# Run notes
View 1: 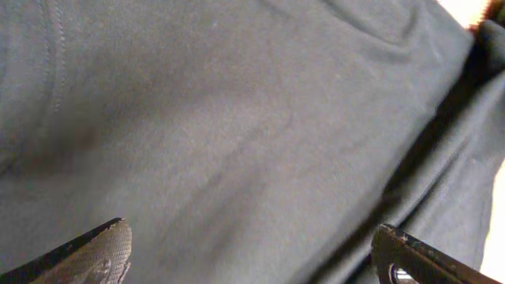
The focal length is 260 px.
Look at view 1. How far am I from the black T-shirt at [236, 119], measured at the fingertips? Something like 9.1 centimetres.
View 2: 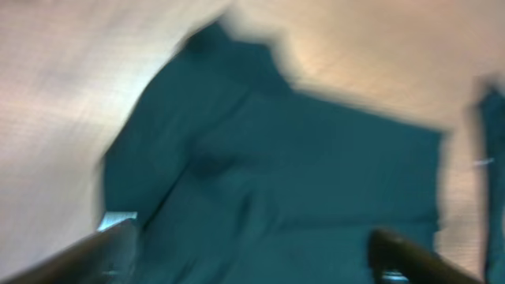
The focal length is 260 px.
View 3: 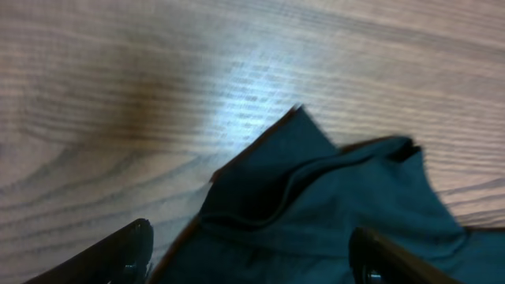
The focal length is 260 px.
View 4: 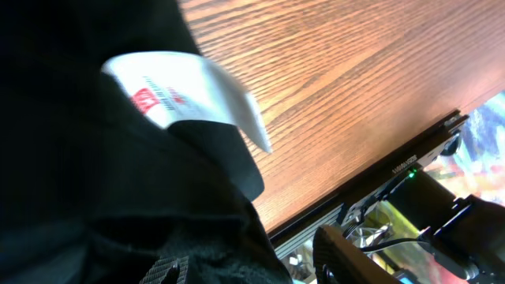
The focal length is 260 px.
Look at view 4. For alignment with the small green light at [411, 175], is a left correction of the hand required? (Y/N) N
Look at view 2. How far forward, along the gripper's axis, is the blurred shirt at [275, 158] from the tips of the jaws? It's 25.3 centimetres.
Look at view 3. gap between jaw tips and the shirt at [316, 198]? I'd put it at 7.5 centimetres.
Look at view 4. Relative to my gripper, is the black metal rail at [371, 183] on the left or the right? right
